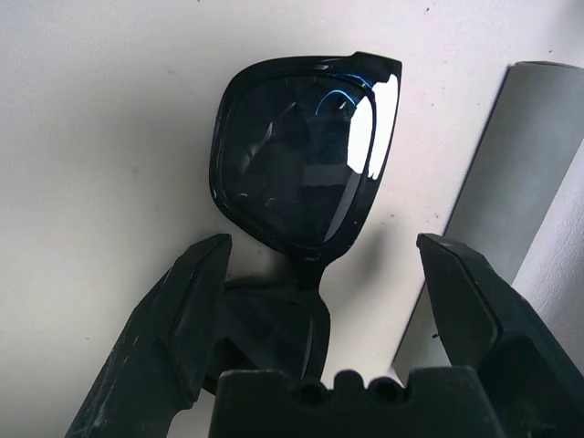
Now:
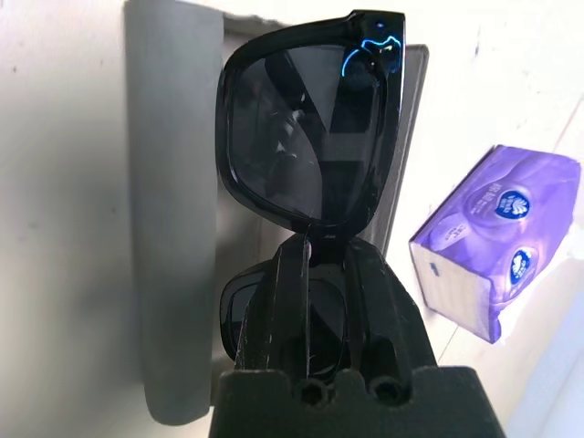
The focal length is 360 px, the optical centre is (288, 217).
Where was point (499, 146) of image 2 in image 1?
out of view
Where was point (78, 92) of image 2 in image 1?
[464, 129]
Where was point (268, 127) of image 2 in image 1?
moved
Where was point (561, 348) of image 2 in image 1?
out of view
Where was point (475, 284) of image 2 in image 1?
out of view
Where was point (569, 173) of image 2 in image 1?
out of view
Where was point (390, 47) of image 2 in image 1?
moved
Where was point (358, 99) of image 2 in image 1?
moved
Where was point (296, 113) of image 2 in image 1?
moved
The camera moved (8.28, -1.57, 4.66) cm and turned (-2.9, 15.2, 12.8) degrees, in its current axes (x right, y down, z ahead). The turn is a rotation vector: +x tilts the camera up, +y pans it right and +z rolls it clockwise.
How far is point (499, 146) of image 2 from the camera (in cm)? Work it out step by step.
Match in image 1: out of view, so can't triangulate
Depth ≈ 28.6 cm
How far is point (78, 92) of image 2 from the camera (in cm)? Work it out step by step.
Match in image 1: (464, 129)
Lens distortion: small
With the camera's turn undone = (464, 129) rotated by (2.9, -15.2, -12.8) degrees = (336, 93)
Disparity in x = 336 - 78 = 258 px
Pixels from centre = 336 - 288 = 48 px
Depth = (focal length · move right - pixels from centre · move ahead) / disparity = (360 · 8.28 - 48 · 4.66) / 258 = (2980.8 - 223.68) / 258 = 2757.12 / 258 = 10.7 cm
